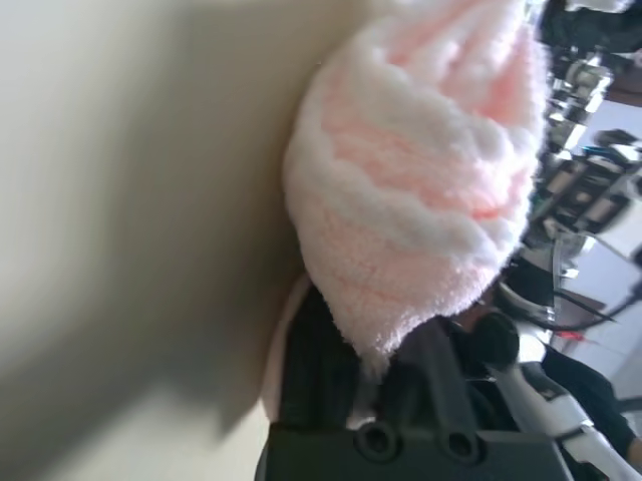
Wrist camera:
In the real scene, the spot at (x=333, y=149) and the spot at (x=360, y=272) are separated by 2.8 cm, point to point.
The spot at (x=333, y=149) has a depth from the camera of 8.8 cm.
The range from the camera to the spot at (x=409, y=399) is 7.8 cm.
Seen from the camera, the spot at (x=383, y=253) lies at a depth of 8.1 cm.
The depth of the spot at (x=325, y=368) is 7.8 cm.
